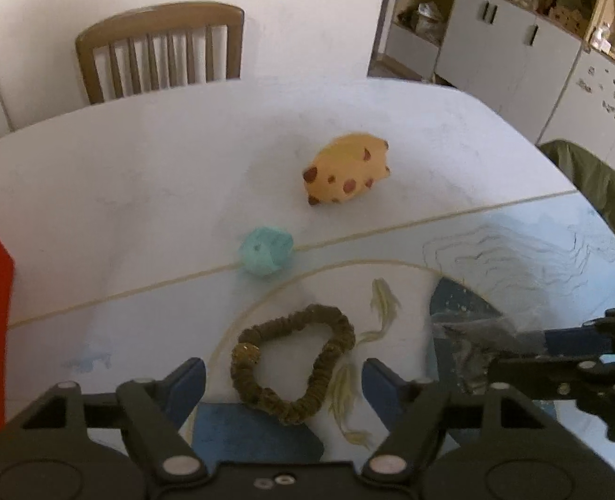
Question: Which is the closer of the two, the surface at (234, 306) or the surface at (519, 461)?
(A) the surface at (234, 306)
(B) the surface at (519, 461)
Answer: (B)

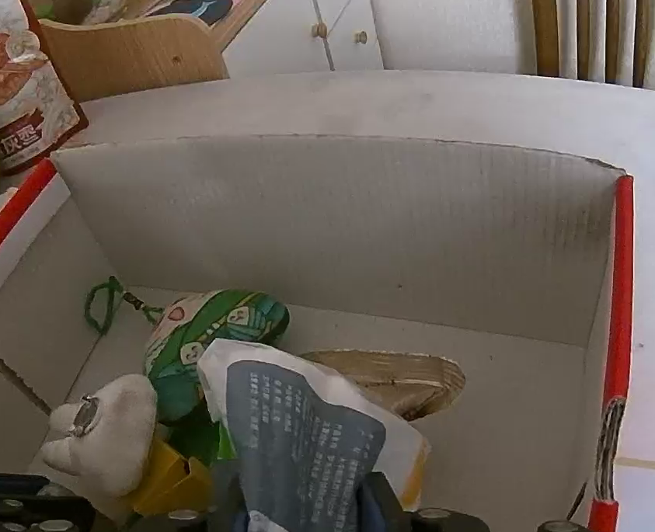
Question: Which is the closer of the two, the surface at (31, 453) or the surface at (548, 57)?
(A) the surface at (31, 453)
(B) the surface at (548, 57)
Answer: (A)

